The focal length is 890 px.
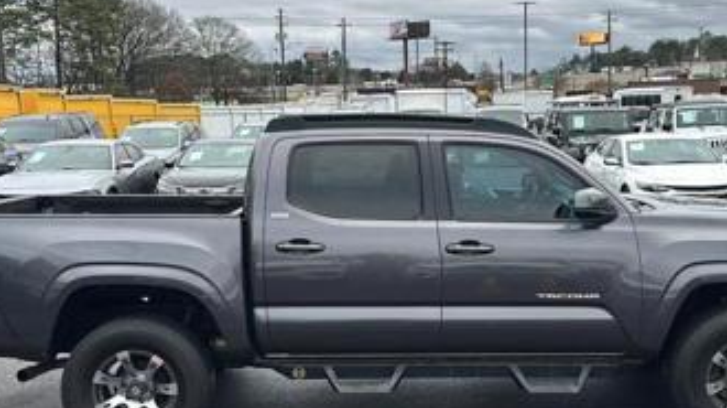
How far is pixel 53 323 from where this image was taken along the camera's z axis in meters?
4.79

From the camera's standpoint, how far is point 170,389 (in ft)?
16.1

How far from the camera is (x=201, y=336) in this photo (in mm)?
5085

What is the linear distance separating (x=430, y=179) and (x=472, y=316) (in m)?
0.78

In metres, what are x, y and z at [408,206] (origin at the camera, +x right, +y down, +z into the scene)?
(0.25, 0.01, 4.83)

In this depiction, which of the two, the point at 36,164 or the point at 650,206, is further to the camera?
the point at 36,164

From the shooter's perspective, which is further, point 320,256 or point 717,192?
point 717,192

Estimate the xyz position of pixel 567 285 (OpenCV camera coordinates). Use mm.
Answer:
(1083, 433, 4669)

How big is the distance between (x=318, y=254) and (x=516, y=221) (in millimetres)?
1080

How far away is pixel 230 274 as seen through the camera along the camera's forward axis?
4.72m

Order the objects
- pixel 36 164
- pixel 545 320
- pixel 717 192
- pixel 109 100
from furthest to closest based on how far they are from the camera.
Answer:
pixel 109 100 → pixel 36 164 → pixel 717 192 → pixel 545 320

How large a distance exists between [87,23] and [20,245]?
72.6 meters

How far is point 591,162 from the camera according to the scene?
15.5 meters

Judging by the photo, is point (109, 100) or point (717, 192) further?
point (109, 100)

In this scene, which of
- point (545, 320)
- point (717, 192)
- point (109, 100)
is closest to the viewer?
point (545, 320)

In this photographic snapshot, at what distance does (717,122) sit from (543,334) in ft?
67.2

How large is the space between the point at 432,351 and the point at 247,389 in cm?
181

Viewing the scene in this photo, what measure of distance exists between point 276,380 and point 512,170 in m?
2.43

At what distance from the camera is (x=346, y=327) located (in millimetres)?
4710

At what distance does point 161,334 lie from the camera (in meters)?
4.82

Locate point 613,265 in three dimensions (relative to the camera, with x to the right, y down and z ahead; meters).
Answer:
(1.33, 0.33, 4.68)

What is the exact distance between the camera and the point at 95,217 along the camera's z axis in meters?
4.94

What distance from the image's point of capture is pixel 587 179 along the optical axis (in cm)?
490
